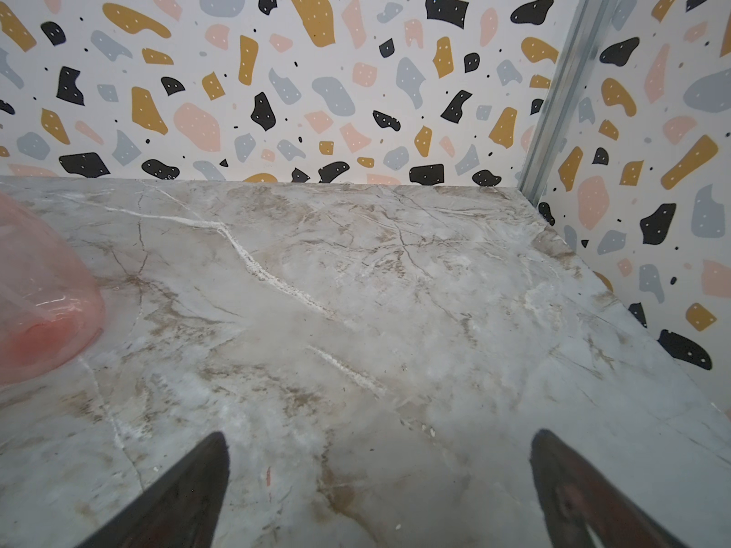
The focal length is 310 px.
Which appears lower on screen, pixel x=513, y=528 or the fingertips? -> In the 2D image, pixel x=513, y=528 appears lower than the fingertips.
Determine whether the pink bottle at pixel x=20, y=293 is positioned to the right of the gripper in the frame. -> No.
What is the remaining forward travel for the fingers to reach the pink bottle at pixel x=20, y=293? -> Moving straight along its axis, the tool tip reaches the level of the pink bottle at pixel x=20, y=293 after 3.7in.
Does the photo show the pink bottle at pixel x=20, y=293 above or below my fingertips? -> In the photo, the pink bottle at pixel x=20, y=293 is above the fingertips.
